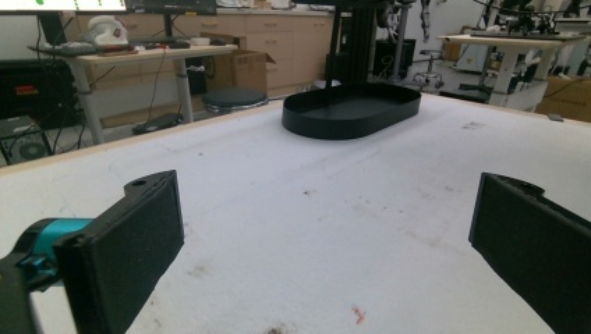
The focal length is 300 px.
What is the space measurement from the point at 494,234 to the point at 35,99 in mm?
2826

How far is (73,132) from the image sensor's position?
7.275ft

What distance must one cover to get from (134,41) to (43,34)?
38.9 cm

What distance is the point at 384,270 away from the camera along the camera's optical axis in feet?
0.690

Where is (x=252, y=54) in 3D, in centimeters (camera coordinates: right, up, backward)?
(-31.3, 82.5, -221.8)

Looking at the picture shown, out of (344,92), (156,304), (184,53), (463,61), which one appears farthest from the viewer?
(463,61)

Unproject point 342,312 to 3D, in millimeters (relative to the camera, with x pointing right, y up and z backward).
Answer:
(28, -87, -181)

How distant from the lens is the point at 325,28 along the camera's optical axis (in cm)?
326.6

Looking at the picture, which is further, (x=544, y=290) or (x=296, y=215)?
(x=296, y=215)

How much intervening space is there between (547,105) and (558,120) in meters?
2.259

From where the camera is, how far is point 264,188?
0.306 meters

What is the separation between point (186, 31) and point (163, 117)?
0.685 m

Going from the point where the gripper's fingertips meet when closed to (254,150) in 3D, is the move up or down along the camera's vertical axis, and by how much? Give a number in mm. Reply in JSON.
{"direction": "up", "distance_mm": 28}

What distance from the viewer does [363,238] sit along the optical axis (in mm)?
241

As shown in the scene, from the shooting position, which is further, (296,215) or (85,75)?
(85,75)

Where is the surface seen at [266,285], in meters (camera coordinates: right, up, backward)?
(-0.019, -0.078, -0.197)

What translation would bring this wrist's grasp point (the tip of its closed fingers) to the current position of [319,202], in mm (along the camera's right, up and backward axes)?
(13, -26, -172)

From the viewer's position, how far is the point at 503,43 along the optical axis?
169.8 cm

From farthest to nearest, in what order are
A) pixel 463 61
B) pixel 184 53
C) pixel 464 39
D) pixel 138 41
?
pixel 463 61 > pixel 464 39 > pixel 138 41 > pixel 184 53

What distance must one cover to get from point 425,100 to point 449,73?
4304 mm

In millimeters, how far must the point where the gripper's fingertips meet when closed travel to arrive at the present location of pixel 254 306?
109

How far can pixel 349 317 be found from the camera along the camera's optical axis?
0.581 ft

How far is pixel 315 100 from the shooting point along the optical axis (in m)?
0.562

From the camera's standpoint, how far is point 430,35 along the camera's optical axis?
13.467ft

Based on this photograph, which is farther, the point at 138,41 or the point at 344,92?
the point at 138,41

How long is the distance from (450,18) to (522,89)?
2.356 meters

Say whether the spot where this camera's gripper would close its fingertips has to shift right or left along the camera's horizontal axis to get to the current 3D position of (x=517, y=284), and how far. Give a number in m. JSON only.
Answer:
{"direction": "right", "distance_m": 0.046}
